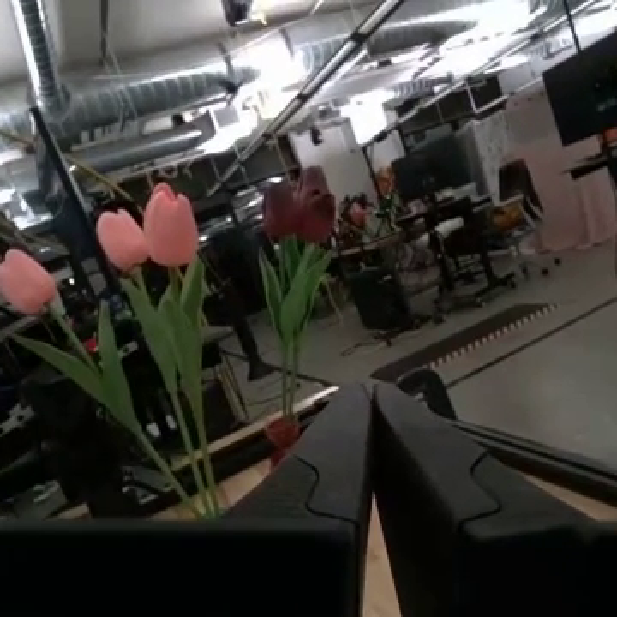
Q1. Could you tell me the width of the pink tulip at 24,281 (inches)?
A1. 1.6

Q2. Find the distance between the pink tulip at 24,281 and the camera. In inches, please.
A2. 15.7

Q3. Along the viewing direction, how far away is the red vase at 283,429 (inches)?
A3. 21.1

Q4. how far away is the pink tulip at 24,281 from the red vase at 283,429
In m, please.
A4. 0.262

